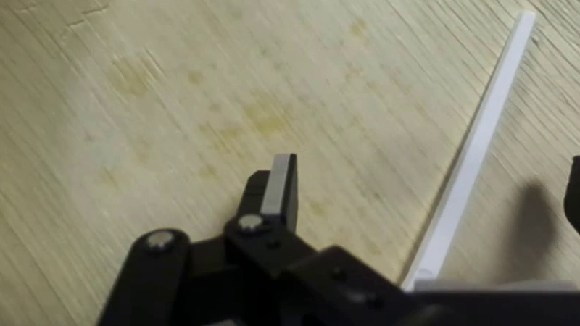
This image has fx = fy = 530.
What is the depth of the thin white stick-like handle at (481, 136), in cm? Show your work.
Physical size ~ 9.9 cm
Edges: (420, 279), (535, 13)
Apparent size = sqrt((535 - 420)**2 + (279 - 13)**2) = 290 px
Depth = focal length * physical size / apparent size = 530 * 9.9 / 290 = 18.1 cm
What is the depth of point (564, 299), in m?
0.10
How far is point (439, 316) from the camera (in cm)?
8.3
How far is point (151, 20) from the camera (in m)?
0.18
